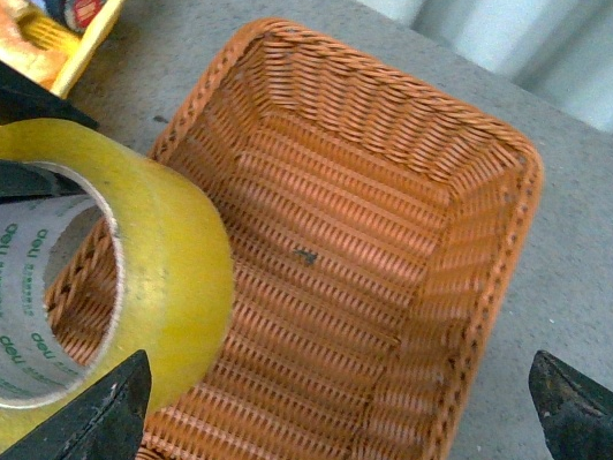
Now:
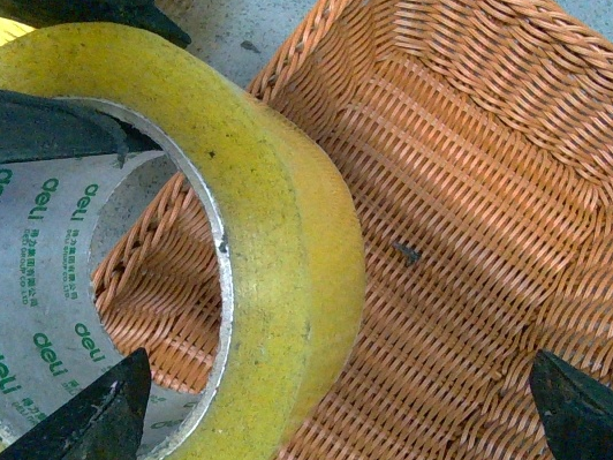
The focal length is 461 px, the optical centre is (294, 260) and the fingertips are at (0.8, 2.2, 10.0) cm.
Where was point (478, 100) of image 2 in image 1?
[344, 135]
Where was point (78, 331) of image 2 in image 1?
[34, 338]
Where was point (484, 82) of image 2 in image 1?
[344, 120]
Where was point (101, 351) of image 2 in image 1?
[53, 352]
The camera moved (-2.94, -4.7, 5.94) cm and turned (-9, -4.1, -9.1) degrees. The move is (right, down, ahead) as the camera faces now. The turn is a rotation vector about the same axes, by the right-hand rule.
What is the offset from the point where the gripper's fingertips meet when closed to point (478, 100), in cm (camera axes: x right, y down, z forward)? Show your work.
Match in image 1: (344, 135)
Lens distortion: small
Without the rotation = (344, 135) rotated by (9, 4.1, 9.1) degrees = (408, 64)
Parallax in x = 408 - 478 = -70 px
Pixels from centre = 408 - 294 = 114 px
Depth = (focal length * move right - pixels from centre * move ahead) / parallax = (461 * (-2.94) - 114 * 5.94) / (-70) = (-1355.34 - 677.16) / (-70) = -2032.5 / (-70) = 29.0 cm
Right of the camera: about 11.8 cm
Down from the camera: about -10.2 cm
Offset = (right, down, depth) - fingertips = (11.8, -10.2, 29.0) - (0.8, 2.2, 10.0) = (11.0, -12.4, 19.0) cm
If I closed now, would that point be between the fingertips? no
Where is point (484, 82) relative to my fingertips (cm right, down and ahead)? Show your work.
Match in image 1: (344, 120)
Lens distortion: small
Without the rotation = (344, 120) rotated by (9, 4.1, 9.1) degrees = (411, 48)
Parallax in x = 411 - 484 = -73 px
Pixels from centre = 411 - 294 = 117 px
Depth = (focal length * move right - pixels from centre * move ahead) / parallax = (461 * (-2.94) - 117 * 5.94) / (-73) = (-1355.34 - 694.98) / (-73) = -2050.32 / (-73) = 28.1 cm
Right of the camera: about 11.8 cm
Down from the camera: about -11.0 cm
Offset = (right, down, depth) - fingertips = (11.8, -11.0, 28.1) - (0.8, 2.2, 10.0) = (11.0, -13.2, 18.1) cm
If I closed now, would that point be between the fingertips? no
